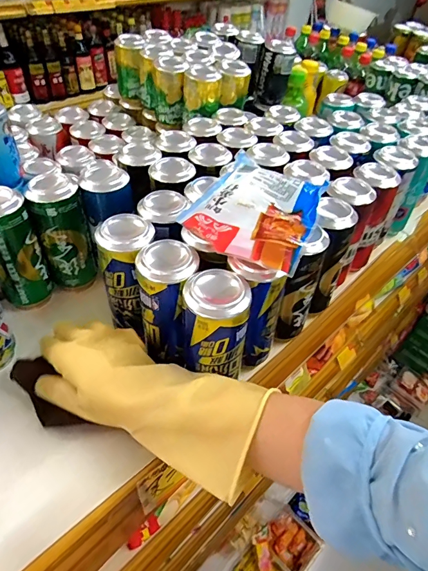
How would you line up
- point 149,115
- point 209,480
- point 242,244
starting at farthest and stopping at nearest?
point 149,115
point 242,244
point 209,480

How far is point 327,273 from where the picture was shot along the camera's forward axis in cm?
48.6

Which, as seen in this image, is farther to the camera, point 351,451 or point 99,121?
point 99,121

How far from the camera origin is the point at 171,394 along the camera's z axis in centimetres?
34.7

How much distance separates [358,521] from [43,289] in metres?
0.455

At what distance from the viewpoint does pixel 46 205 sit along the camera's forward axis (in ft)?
1.512

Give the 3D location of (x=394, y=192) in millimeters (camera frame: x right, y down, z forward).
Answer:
(243, -125, 517)

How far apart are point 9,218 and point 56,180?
7.2 centimetres

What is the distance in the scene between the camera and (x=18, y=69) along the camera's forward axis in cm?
146.7

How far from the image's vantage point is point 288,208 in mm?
426

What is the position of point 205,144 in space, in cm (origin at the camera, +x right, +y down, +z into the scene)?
(-1.2, -20.3, 55.3)

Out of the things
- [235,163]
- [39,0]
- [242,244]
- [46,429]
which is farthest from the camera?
[39,0]

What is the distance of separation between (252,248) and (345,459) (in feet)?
0.633

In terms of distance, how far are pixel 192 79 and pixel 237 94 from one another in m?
0.097

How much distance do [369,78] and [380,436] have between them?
982mm

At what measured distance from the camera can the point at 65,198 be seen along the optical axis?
470 millimetres

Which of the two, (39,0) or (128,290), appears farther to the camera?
(39,0)

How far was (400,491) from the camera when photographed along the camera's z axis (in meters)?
0.245

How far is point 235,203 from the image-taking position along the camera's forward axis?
1.355ft

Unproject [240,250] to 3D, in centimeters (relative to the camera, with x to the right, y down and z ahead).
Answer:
(2.5, -3.3, 36.3)

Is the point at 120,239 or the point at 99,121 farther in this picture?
the point at 99,121

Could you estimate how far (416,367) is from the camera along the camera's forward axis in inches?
75.49

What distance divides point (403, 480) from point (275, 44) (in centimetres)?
80.6
